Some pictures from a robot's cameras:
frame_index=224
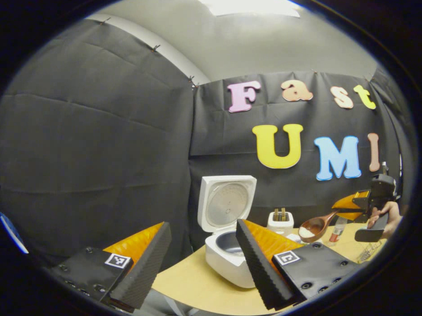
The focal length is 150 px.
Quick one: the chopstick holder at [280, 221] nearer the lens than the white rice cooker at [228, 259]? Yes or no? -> no
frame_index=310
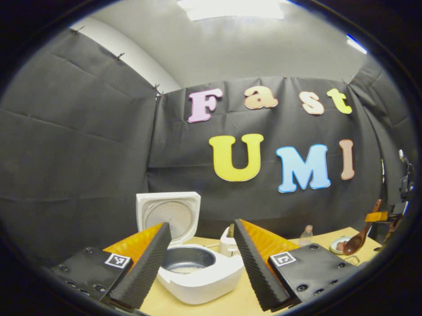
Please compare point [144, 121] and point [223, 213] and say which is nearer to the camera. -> point [223, 213]
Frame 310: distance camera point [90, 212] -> 0.541 meters
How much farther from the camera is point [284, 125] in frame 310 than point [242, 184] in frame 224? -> 0.304 meters
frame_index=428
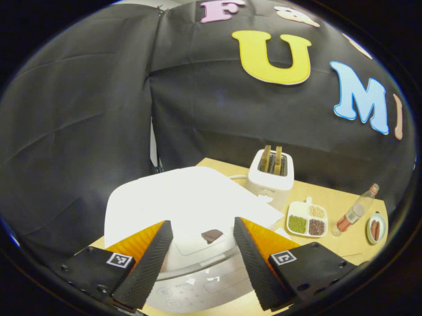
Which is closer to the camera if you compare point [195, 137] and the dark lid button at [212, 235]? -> the dark lid button at [212, 235]
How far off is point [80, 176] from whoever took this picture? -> 0.490 meters
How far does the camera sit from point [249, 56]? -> 0.448 meters
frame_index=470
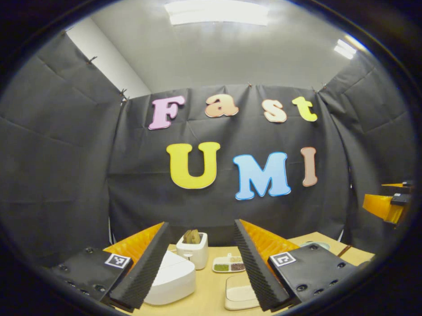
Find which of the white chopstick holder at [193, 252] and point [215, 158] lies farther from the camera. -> point [215, 158]
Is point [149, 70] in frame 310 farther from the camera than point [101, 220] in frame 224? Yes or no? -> yes
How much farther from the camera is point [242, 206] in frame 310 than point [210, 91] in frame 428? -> 0.230 meters
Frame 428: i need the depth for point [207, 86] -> 0.606 meters
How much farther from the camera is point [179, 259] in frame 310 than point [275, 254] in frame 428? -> 0.404 meters
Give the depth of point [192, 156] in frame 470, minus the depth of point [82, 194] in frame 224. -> 0.536 meters
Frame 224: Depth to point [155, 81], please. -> 0.855 meters
